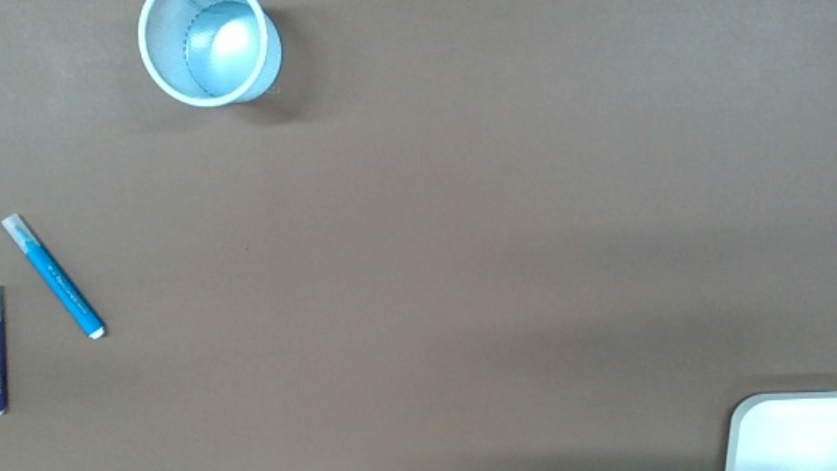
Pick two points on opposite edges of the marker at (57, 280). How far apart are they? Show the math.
Real span ≈ 13.4 cm
Edge pixels: (9, 217), (101, 337)
Apparent span = sqrt((101 - 9)^2 + (337 - 217)^2) = 151 px
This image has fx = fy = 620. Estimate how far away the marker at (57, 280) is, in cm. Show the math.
Distance from the camera = focal length * real span / apparent span = 620 * 13.4 / 151 = 55.0 cm
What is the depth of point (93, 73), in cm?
52.2
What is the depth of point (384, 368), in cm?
58.1
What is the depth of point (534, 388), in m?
0.582
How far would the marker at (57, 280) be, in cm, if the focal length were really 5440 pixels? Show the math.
Distance from the camera = focal length * real span / apparent span = 5440 * 13.4 / 151 = 482.8 cm
